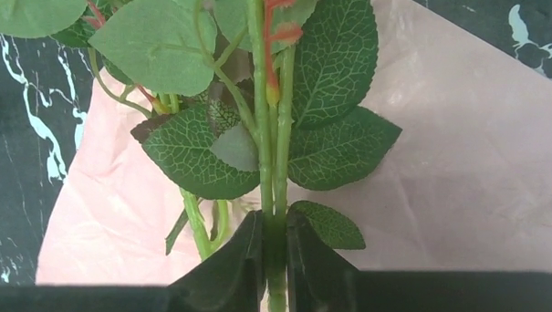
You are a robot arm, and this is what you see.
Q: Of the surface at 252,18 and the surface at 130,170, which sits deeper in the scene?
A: surface at 130,170
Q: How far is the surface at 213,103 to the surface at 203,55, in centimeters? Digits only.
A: 1.6
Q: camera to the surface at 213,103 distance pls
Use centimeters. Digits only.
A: 13.2
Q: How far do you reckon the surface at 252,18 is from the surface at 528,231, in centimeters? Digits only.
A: 10.6
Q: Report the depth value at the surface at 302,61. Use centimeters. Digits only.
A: 12.4
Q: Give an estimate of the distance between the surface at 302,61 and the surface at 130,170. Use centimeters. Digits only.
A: 12.6
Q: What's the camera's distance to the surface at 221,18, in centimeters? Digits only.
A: 12.0
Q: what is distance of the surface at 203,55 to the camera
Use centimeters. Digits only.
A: 12.3
